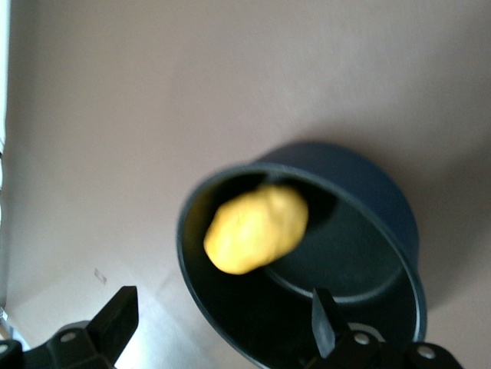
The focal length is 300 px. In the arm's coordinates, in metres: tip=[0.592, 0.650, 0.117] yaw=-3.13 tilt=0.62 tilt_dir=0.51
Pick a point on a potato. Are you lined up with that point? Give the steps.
Potato: at (257, 227)
Spot straight below the gripper: (277, 239)
Error right in the image ~ -0.012 m
Error up in the image ~ 0.009 m
Image right, in the arm's axes = (cos(yaw), sin(yaw)) = (cos(-3.13), sin(-3.13)) = (-1.000, -0.012)
Image up, in the arm's axes = (-sin(yaw), cos(yaw)) = (0.012, -1.000)
Move = error right * image right + error up * image up = -0.012 * (-1.000, -0.012) + 0.009 * (0.012, -1.000) = (0.012, -0.009) m
Goal = tip + move = (0.592, 0.650) + (0.012, -0.009) = (0.604, 0.641) m
Length of the move = sqrt(0.012**2 + (-0.009)**2) = 0.015 m
Lined up (within 0.02 m)? 0.015 < 0.02, so yes
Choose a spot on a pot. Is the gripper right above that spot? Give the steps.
Pot: at (368, 231)
Spot straight below the gripper: (277, 239)
Error right in the image ~ 0.054 m
Error up in the image ~ -0.007 m (measured parallel to the ground, though from here the point appears above the landing spot)
Image right, in the arm's axes = (cos(yaw), sin(yaw)) = (cos(-3.13), sin(-3.13)) = (-1.000, -0.012)
Image up, in the arm's axes = (-sin(yaw), cos(yaw)) = (0.012, -1.000)
Move = error right * image right + error up * image up = 0.054 * (-1.000, -0.012) + (-0.007) * (0.012, -1.000) = (-0.054, 0.006) m
Goal = tip + move = (0.592, 0.650) + (-0.054, 0.006) = (0.538, 0.656) m
Length of the move = sqrt((-0.054)**2 + 0.006**2) = 0.054 m
Lined up (within 0.02 m)? 0.054 >= 0.02, so no
